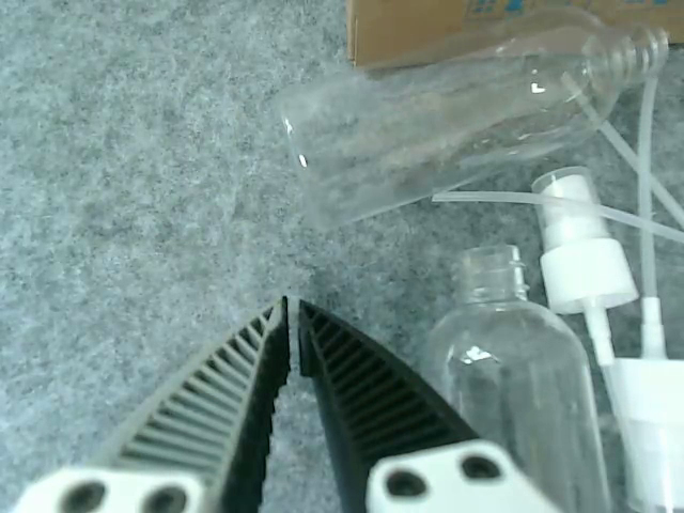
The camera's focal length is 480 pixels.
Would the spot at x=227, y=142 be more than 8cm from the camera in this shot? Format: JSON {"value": true}
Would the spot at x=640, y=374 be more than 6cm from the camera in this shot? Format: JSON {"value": true}
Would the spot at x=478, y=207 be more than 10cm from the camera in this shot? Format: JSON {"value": true}
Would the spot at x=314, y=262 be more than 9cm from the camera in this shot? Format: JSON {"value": true}
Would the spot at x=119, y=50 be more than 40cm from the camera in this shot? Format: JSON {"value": false}
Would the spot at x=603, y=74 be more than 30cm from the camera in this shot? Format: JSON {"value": false}
